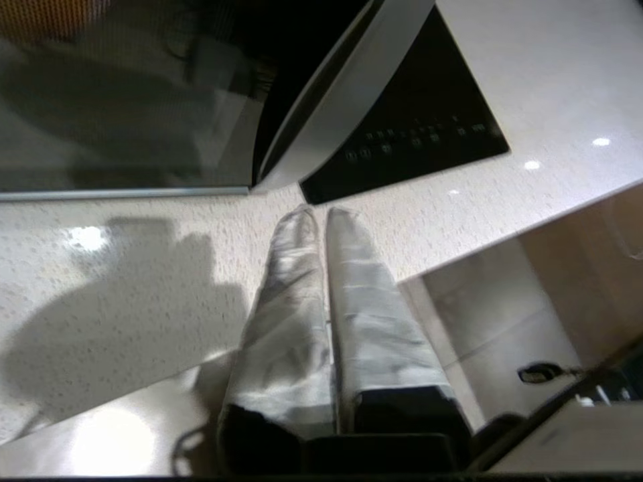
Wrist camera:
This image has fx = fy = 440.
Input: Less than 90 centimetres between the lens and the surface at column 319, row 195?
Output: yes
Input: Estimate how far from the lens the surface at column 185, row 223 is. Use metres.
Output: 0.378 metres
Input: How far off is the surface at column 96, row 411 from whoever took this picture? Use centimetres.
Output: 30.7 centimetres
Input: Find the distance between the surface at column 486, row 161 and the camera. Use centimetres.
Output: 56.2 centimetres
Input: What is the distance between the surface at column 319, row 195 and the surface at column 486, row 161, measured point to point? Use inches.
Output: 9.6 inches
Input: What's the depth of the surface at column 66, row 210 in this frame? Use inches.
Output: 13.3 inches
